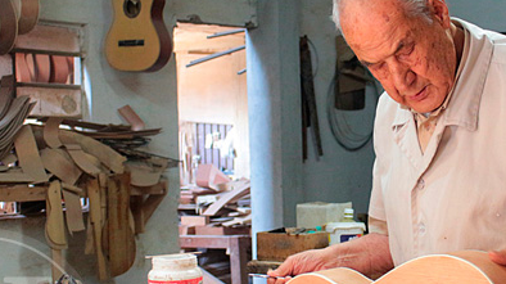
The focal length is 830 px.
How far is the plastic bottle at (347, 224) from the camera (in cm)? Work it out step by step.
Edges: (328, 239), (365, 225)
True size ~ 19.7 cm
Size in pixels = sqrt((365 - 328)**2 + (239 - 225)**2) = 40 px
Depth = focal length * true size / size in pixels = 830 * 19.7 / 40 = 408.8 cm
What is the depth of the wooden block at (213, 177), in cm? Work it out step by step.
Edges: (194, 178), (231, 178)
True size ~ 38.2 cm
Size in pixels = 231 - 194 = 37 px
Depth = focal length * true size / size in pixels = 830 * 38.2 / 37 = 856.9 cm
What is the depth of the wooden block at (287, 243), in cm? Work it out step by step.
Edges: (255, 249), (328, 237)
True size ~ 39.0 cm
Size in pixels = sqrt((328 - 255)**2 + (249 - 237)**2) = 74 px
Depth = focal length * true size / size in pixels = 830 * 39.0 / 74 = 437.4 cm
